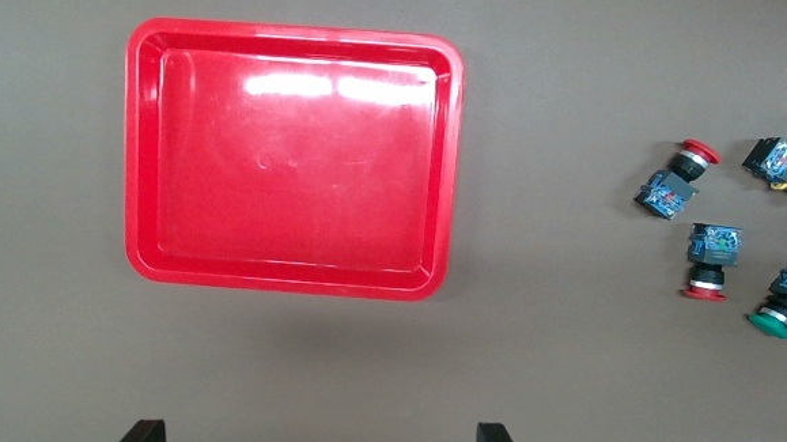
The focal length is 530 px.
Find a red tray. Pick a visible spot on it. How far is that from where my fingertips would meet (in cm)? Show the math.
Where the fingertips would meet: pixel (323, 433), depth ≈ 16.4 cm
Red tray: pixel (295, 280), depth ≈ 54.2 cm
Ahead = object depth − fingertip depth = 54.2 − 16.4 = 37.8 cm
Right of the fingertips ≈ -5.2 cm
Down from the fingertips ≈ -1.5 cm
Total distance = √(ahead² + right² + down²) = √(37.8² + (-5.2)² + (-1.5)²) = 38.2 cm
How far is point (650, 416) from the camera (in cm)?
58.5
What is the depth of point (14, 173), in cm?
56.2
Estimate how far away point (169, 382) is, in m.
0.594
